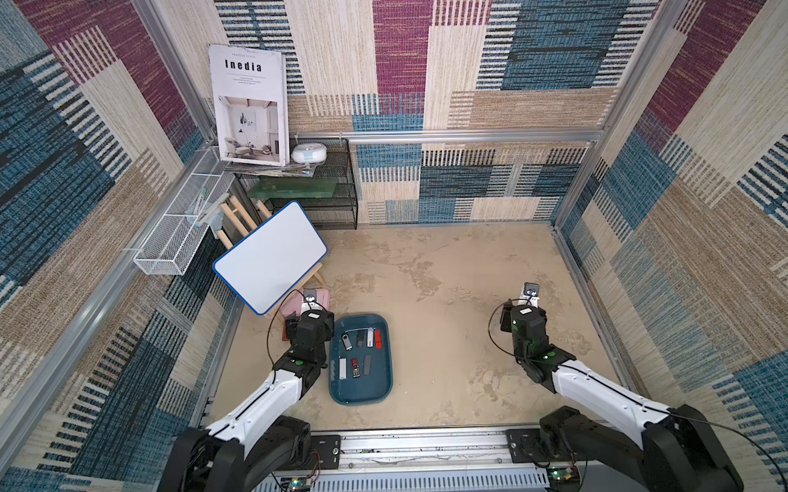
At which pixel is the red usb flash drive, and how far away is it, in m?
(379, 344), 0.910 m
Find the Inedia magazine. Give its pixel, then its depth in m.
(250, 93), 0.777 m
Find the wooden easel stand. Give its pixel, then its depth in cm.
(239, 226), 82.5 cm
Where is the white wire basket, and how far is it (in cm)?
(167, 251), 70.9 cm
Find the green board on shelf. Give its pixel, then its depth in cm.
(266, 187), 101.2 cm
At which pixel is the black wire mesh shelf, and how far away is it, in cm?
(328, 200), 117.1 cm
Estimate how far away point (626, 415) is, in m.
0.47
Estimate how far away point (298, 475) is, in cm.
72.1
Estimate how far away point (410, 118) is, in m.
0.94
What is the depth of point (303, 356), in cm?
66.7
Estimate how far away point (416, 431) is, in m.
0.79
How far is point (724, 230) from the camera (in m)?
0.63
